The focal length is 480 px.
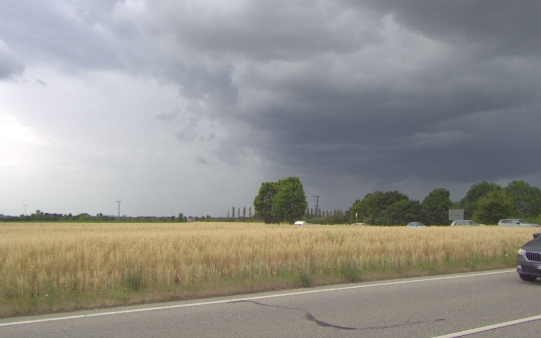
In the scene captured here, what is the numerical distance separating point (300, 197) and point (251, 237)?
204 ft

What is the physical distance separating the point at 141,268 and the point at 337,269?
4.49 meters

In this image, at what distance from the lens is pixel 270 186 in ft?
259

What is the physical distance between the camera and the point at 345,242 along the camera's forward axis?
44.9 ft

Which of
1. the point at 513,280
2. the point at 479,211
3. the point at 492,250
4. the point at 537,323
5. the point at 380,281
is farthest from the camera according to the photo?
the point at 479,211

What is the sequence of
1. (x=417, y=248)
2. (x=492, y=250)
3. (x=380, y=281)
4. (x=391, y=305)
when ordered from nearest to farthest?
1. (x=391, y=305)
2. (x=380, y=281)
3. (x=417, y=248)
4. (x=492, y=250)

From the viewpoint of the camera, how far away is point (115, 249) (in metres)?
9.72

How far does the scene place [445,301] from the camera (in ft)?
26.3

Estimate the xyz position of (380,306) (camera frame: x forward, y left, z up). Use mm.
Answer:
(7514, -1738, -2094)

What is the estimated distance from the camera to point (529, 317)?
6830mm

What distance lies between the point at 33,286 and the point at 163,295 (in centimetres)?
242

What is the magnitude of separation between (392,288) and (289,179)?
6486 centimetres

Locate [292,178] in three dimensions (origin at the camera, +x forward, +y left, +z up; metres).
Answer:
(74.87, -3.30, -1.41)

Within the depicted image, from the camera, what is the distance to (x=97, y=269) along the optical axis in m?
8.69

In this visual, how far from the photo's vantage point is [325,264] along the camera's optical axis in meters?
11.4

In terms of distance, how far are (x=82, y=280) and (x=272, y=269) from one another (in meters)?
4.24

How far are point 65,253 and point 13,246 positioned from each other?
1081 mm

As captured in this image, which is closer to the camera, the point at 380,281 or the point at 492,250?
the point at 380,281

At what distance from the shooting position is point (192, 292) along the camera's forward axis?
839cm

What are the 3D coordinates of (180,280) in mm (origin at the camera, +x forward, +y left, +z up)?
(9219, 1798, -2125)

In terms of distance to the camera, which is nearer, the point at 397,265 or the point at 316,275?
the point at 316,275

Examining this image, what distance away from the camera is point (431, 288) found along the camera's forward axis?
30.7 ft

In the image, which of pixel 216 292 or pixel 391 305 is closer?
pixel 391 305
